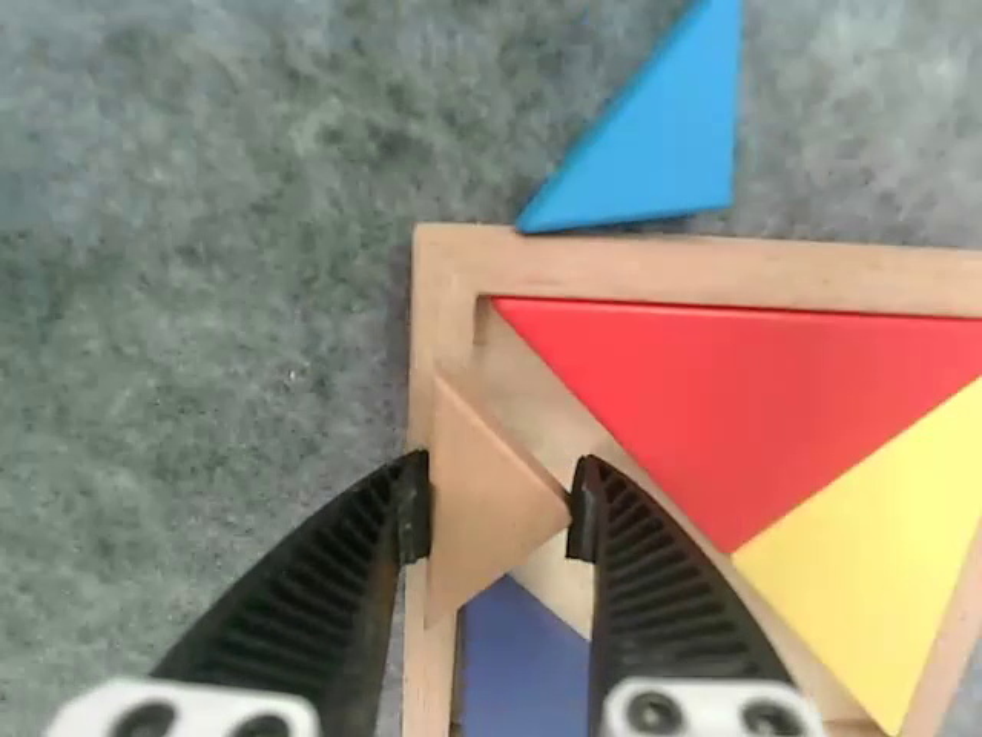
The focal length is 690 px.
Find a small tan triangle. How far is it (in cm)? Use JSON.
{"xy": [479, 530], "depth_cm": 11.4}
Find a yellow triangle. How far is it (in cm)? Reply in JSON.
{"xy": [875, 567], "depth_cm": 13.6}
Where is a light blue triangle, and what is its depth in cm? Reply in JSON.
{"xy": [660, 138], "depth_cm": 10.5}
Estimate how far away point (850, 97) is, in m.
0.112
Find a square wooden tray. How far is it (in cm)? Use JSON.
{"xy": [645, 266], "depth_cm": 11.0}
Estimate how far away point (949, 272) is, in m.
0.114
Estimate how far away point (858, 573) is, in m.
0.136
